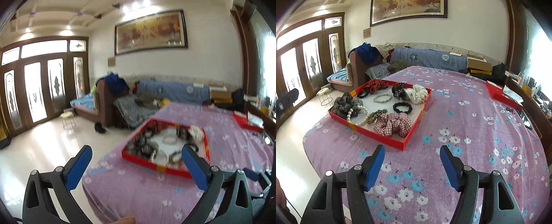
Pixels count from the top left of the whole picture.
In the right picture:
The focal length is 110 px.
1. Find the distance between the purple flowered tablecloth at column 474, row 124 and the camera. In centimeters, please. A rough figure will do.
28 cm
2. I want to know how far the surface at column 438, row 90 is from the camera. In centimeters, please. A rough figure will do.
45 cm
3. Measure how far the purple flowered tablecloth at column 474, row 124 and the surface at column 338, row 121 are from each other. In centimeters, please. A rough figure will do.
41 cm
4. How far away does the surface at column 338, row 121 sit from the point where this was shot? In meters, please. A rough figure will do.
0.26 m
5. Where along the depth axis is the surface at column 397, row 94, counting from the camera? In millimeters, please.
339 mm
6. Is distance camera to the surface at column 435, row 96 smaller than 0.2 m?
no
